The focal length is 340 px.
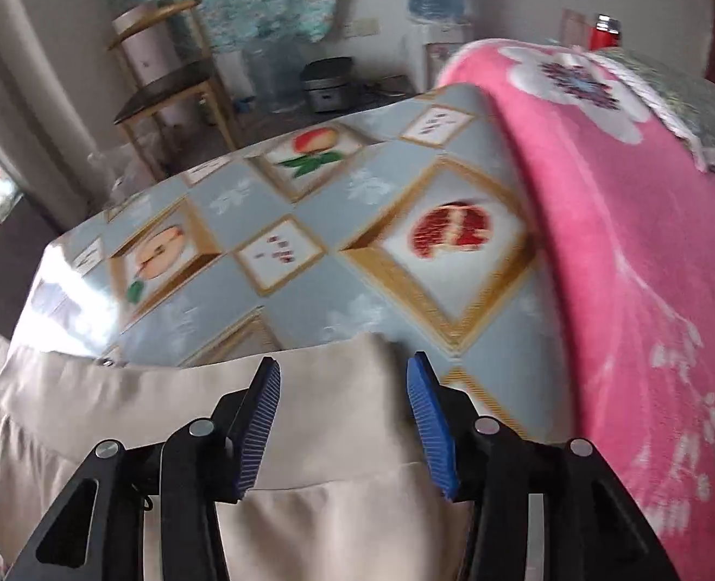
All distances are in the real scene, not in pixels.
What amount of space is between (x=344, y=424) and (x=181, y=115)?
175.8 centimetres

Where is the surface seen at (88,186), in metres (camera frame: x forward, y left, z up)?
(1.260, 1.396, 0.538)

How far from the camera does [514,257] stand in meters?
0.206

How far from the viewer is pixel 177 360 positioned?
0.235 metres

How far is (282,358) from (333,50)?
1695mm

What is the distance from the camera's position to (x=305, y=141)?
366 mm

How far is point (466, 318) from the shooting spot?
7.76 inches

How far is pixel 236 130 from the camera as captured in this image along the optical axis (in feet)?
3.812

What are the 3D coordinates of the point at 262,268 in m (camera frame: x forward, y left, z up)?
(0.273, 0.080, 0.018)

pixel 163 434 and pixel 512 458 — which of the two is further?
pixel 163 434

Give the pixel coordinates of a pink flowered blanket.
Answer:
(644, 276)

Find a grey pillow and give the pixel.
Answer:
[697, 107]

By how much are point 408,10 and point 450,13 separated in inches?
7.80

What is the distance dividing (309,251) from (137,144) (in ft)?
3.873

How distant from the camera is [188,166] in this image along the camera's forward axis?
1.293 metres

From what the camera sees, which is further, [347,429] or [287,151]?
[287,151]

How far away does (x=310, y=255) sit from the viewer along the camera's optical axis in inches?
10.72

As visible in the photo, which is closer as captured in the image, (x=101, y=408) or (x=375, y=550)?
(x=375, y=550)

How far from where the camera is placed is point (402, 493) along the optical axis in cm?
13.4
